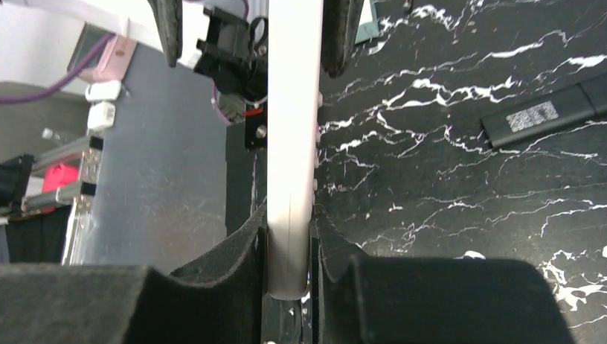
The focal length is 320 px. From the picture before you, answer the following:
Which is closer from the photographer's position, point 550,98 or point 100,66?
point 550,98

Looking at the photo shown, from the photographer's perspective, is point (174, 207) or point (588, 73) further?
point (174, 207)

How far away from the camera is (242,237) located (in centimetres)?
10.1

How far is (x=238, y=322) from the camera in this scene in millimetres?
78

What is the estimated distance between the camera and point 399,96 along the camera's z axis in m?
0.413

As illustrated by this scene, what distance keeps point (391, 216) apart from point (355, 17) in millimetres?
291

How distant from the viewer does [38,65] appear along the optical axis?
1238 mm

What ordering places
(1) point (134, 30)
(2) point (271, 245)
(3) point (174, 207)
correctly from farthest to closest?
(3) point (174, 207)
(1) point (134, 30)
(2) point (271, 245)

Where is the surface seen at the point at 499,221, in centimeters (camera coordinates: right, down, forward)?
(20.0, 5.0, 32.4)

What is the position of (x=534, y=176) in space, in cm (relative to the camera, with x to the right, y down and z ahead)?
(23.3, 0.4, 31.9)

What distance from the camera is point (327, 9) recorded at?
0.129 meters

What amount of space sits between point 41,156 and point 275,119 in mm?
1008

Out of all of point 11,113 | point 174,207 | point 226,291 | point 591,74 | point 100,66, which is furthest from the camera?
point 11,113

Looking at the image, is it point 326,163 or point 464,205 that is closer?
point 464,205

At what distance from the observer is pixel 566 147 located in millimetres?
312

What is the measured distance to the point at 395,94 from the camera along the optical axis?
416 millimetres

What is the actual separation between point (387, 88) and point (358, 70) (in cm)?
5.5

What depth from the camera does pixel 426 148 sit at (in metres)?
0.379

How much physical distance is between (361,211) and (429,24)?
259 mm

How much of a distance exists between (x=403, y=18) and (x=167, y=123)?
0.469 m

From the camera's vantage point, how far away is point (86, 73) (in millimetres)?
790

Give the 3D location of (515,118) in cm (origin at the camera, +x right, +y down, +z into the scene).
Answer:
(21.8, -5.6, 32.7)

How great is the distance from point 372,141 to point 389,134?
0.076 ft
